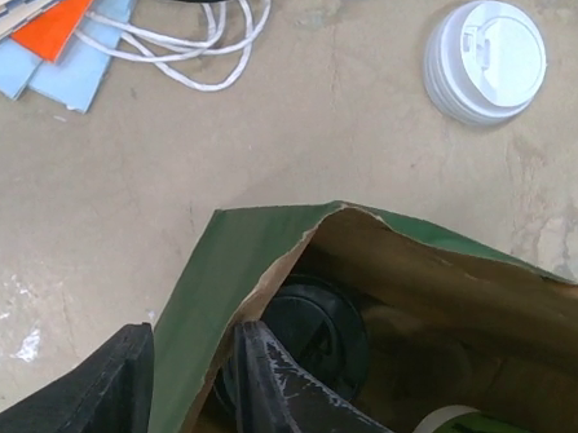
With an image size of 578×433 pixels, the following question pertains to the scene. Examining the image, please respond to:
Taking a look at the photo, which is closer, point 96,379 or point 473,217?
point 96,379

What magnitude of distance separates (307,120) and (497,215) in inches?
6.59

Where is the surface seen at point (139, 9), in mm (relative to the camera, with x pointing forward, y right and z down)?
(383, -105, -144)

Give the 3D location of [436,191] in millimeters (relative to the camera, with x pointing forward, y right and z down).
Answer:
(439, 110, -18)

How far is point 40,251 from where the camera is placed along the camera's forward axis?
0.368 m

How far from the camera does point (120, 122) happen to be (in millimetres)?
382

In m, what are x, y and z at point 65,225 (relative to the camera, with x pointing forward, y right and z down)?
(0.372, -0.156, 0.006)

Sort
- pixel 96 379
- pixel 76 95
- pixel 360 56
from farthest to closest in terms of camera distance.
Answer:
pixel 360 56 → pixel 76 95 → pixel 96 379

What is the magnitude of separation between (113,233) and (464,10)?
11.69 inches

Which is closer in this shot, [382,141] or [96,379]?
[96,379]

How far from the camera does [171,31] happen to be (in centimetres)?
39.0

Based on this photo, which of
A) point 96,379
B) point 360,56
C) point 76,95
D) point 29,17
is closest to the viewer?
point 96,379

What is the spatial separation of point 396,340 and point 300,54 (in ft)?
0.699

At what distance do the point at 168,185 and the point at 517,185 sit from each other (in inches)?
10.66

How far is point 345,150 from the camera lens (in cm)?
42.2

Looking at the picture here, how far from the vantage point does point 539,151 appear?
0.461 metres

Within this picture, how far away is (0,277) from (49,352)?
6.2 cm

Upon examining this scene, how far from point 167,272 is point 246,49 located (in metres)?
0.169

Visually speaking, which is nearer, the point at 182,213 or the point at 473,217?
the point at 182,213

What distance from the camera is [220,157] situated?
1.310ft

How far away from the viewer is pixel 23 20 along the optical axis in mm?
343

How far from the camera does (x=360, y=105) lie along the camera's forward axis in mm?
425

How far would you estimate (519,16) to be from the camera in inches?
17.04
